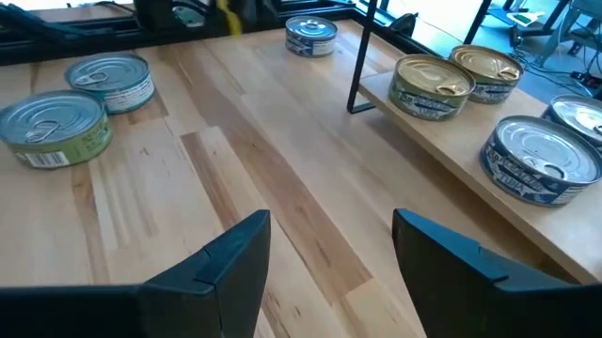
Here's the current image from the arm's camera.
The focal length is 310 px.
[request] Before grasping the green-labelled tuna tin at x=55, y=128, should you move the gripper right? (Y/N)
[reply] N.
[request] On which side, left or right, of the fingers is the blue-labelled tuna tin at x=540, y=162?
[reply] Right.
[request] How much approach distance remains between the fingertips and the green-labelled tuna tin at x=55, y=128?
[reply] 17.6 centimeters.
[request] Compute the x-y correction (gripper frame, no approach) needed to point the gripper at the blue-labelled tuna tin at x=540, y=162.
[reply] Right 17.6 centimeters, down 2.5 centimeters.
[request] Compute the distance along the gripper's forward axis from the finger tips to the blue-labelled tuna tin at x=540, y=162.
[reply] 13.5 centimeters.
